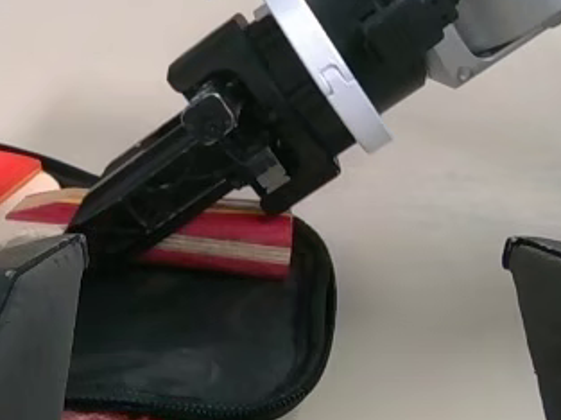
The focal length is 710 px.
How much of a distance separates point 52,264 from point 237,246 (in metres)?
0.160

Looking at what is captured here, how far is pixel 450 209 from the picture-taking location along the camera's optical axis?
29.6 centimetres

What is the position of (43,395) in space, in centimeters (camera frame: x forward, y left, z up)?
(8.0, 2.7, -2.2)

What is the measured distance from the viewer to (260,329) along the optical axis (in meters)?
0.236

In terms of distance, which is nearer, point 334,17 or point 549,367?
point 549,367

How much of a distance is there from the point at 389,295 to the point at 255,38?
0.107 meters

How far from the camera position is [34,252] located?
0.087 meters

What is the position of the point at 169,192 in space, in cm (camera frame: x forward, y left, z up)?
(22.5, 3.6, 0.5)

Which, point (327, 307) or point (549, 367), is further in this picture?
point (327, 307)

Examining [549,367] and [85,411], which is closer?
[549,367]

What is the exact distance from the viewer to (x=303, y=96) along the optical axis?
208 millimetres

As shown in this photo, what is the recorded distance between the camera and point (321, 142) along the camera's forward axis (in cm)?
21.7

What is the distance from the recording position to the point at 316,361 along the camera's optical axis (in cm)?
22.3

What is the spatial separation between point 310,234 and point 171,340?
0.067 meters

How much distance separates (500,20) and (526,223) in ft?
0.318

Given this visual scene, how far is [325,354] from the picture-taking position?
228mm

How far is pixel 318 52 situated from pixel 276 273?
86 millimetres

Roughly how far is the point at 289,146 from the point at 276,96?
0.71 inches

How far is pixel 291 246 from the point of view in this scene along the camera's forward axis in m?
0.249

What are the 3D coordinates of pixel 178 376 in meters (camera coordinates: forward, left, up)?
(0.220, 0.032, -0.052)

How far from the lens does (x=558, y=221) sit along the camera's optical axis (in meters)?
0.290
